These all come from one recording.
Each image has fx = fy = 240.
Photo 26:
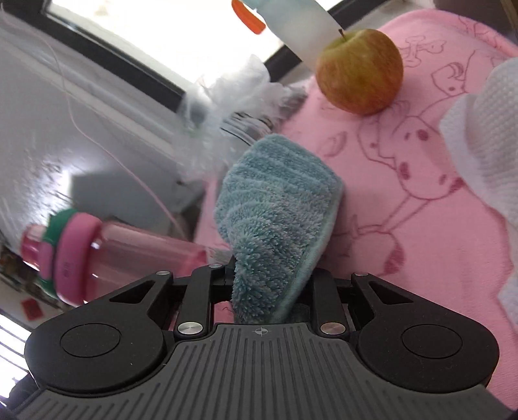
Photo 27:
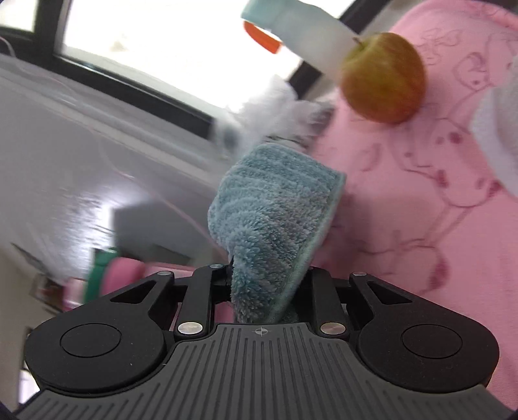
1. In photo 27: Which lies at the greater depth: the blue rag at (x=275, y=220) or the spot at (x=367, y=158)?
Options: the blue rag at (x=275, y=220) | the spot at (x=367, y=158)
the spot at (x=367, y=158)
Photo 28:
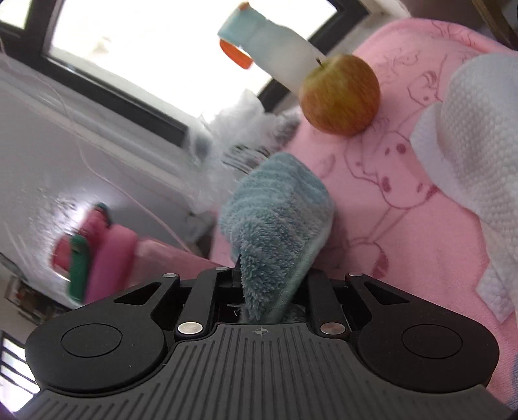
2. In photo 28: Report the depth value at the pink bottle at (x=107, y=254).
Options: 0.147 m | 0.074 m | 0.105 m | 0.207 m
0.147 m
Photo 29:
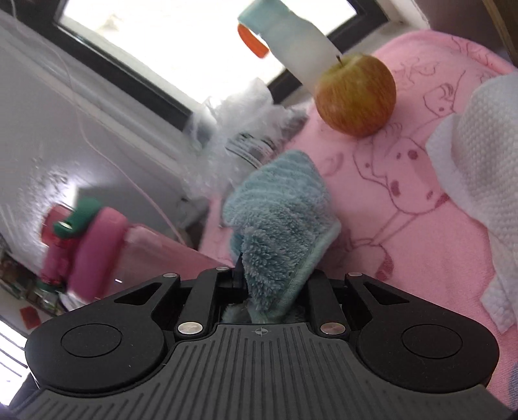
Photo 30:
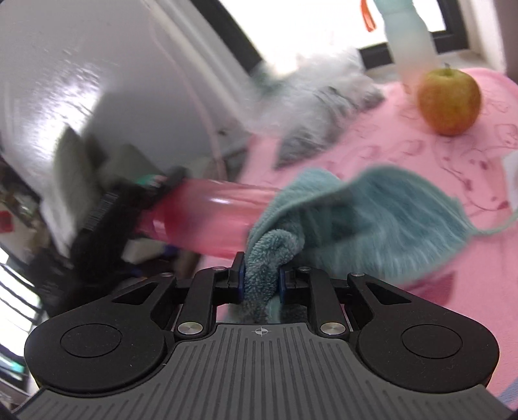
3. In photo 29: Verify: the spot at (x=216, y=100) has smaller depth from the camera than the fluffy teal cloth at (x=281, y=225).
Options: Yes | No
No
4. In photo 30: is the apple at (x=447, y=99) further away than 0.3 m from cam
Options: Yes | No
No
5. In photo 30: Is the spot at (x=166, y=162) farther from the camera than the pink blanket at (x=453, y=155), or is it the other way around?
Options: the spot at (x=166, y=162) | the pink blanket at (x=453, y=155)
the spot at (x=166, y=162)
